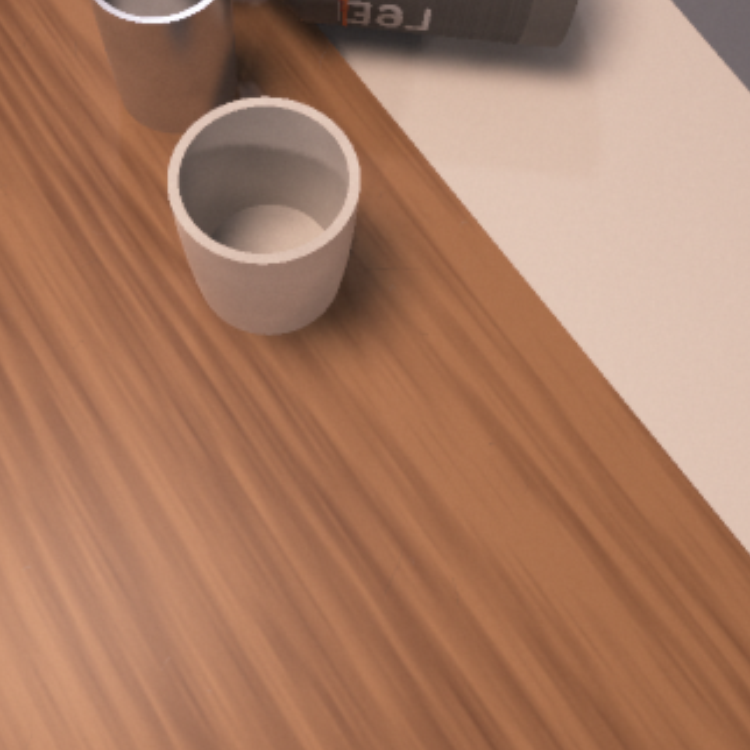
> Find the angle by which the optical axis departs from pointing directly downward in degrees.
21°
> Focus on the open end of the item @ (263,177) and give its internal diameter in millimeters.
51 millimeters
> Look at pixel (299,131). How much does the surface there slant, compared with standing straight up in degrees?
1°
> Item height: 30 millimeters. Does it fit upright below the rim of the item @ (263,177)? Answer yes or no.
yes
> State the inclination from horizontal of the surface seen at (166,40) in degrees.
89°
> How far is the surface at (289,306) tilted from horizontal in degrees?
86°
